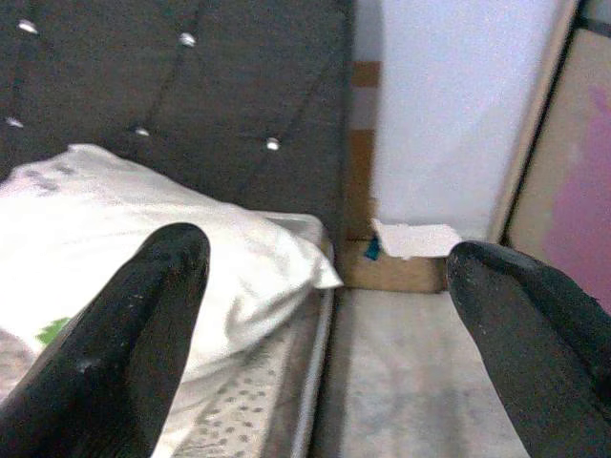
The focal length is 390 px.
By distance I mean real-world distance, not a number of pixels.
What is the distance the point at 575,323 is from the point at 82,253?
1.796 ft

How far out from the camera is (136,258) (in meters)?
0.078

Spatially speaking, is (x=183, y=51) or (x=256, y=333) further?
(x=183, y=51)

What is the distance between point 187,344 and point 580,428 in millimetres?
77

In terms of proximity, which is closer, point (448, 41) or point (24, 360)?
point (24, 360)

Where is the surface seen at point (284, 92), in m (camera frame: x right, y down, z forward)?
(-0.044, -0.238, 0.680)

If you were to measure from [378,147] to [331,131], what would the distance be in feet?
1.509

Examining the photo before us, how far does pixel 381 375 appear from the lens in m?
0.905

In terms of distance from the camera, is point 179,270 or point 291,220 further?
point 291,220

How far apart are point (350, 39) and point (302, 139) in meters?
0.189

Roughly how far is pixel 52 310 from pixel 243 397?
0.827 ft

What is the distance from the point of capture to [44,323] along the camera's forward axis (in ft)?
1.523

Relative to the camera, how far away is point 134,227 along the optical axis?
0.521 m

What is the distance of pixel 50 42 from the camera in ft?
2.281

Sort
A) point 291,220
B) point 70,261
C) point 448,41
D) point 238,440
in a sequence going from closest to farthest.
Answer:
point 238,440, point 70,261, point 291,220, point 448,41

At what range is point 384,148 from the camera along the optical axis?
1.133m

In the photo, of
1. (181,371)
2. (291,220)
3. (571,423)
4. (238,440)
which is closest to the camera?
(571,423)

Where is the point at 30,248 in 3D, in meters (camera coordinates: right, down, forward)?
(-0.380, 0.028, 0.527)

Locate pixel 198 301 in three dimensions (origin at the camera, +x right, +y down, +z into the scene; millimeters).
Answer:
(-27, 18, 96)

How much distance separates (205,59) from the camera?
2.195ft

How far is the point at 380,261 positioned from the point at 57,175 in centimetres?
81.0

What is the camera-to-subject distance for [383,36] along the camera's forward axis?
0.971 metres

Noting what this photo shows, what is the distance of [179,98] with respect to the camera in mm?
713
